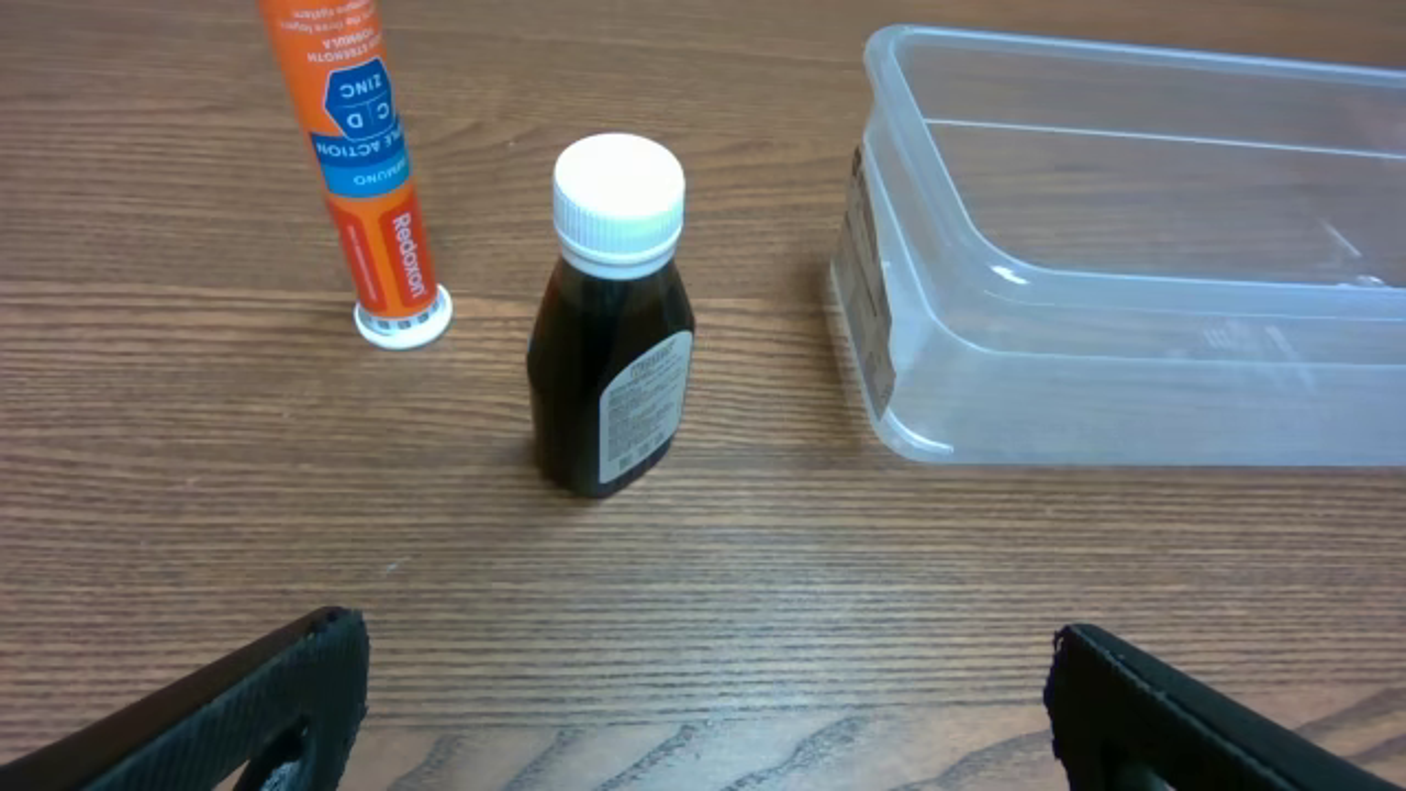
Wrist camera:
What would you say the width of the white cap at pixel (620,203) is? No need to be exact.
3 cm.

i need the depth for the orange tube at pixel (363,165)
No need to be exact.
20 cm.

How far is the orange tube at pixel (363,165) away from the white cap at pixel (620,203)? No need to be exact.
10 cm.

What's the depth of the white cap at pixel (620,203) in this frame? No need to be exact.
15 cm.

